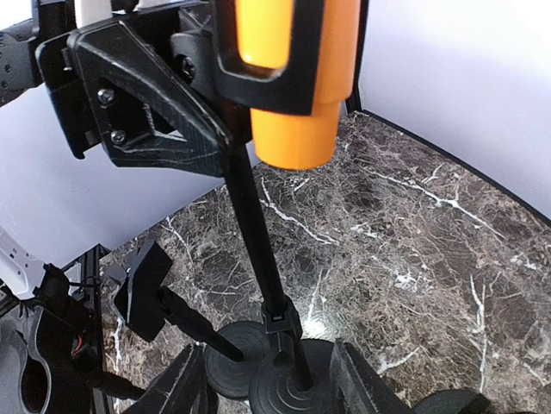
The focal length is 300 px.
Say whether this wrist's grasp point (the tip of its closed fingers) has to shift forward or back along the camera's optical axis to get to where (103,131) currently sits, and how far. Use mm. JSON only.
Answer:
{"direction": "forward", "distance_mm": 20}

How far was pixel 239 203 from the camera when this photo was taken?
0.387ft

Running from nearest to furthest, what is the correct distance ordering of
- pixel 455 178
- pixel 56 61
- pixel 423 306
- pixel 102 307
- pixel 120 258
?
pixel 56 61 < pixel 423 306 < pixel 455 178 < pixel 102 307 < pixel 120 258

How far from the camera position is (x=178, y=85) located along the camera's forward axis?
8.6cm

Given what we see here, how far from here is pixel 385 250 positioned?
39.5 centimetres

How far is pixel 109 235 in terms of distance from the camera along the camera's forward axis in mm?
622

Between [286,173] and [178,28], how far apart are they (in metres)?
0.476

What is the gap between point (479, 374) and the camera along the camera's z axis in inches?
9.29

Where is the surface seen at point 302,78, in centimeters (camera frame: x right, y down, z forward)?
(0.8, -2.9, 6.1)

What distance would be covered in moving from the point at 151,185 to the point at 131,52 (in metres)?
0.559

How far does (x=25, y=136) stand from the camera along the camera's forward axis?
42.1 centimetres

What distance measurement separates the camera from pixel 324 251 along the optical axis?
1.409 feet

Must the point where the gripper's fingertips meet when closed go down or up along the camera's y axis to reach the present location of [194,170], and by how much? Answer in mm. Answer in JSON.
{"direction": "up", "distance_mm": 65}

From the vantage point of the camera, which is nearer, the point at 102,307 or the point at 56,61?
the point at 56,61

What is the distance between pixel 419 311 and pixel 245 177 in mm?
317

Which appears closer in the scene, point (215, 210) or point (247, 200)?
point (247, 200)

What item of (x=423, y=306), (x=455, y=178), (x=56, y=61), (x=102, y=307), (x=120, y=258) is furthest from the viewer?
(x=120, y=258)

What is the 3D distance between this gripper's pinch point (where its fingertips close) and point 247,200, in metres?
0.060

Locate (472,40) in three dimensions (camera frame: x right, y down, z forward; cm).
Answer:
(30.9, -25.2, 32.1)

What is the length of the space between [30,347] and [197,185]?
0.530 meters

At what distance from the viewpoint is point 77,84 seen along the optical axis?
0.332 ft

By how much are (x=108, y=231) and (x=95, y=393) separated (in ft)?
1.213

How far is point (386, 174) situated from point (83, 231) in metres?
0.651

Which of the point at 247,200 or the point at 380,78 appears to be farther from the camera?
the point at 380,78

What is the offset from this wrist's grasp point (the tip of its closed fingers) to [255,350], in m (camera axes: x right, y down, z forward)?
(-0.015, 0.123, 0.240)

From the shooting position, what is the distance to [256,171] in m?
0.623

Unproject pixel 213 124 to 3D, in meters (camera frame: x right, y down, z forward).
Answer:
(-0.016, -0.024, 0.084)
